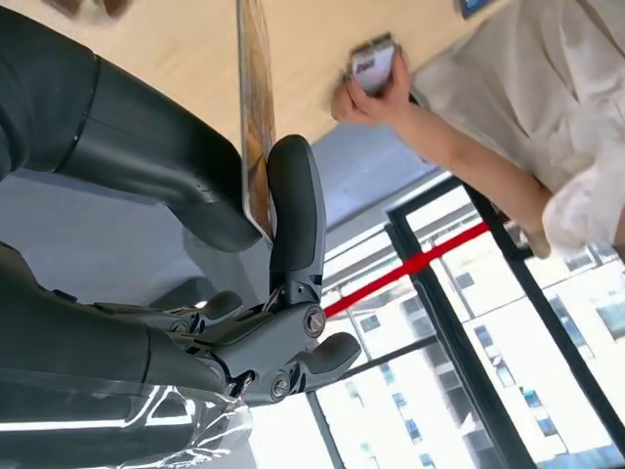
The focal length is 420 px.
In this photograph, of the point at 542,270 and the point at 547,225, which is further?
the point at 542,270

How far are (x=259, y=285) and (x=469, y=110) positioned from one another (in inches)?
28.49

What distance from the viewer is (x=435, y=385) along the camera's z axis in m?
3.361

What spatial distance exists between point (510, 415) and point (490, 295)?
0.876 m

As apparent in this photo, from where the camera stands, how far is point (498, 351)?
324.9cm

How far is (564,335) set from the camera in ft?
10.227

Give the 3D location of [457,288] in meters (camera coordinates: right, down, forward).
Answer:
(1.170, 0.443, 3.506)

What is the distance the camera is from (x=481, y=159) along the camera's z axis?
0.777m

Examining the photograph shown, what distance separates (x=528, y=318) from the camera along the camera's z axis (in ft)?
10.640

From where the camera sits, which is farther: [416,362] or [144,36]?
[416,362]

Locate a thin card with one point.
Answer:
(257,108)

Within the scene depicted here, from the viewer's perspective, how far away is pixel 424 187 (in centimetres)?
350.3

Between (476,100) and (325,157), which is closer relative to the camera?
(476,100)

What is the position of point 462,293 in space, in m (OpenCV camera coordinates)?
(1.201, 0.479, 3.483)

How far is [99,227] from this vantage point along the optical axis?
6.675ft

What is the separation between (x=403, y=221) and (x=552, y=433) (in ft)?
6.128

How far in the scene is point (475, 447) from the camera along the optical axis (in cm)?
313.1

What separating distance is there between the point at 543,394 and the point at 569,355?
1.086 feet
